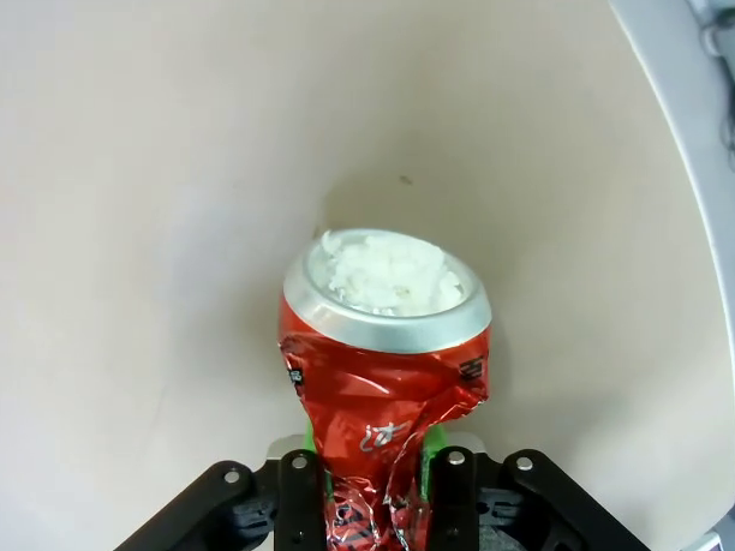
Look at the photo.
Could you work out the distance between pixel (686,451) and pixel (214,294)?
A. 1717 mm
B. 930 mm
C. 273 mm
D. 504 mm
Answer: C
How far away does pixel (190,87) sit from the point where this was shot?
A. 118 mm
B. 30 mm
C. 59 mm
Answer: A
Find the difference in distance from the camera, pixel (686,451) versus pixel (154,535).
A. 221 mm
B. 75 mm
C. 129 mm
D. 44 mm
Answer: C
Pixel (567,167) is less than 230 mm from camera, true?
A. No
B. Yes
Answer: B
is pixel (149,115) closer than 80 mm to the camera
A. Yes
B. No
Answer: B
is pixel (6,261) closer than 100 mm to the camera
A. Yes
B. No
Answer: B
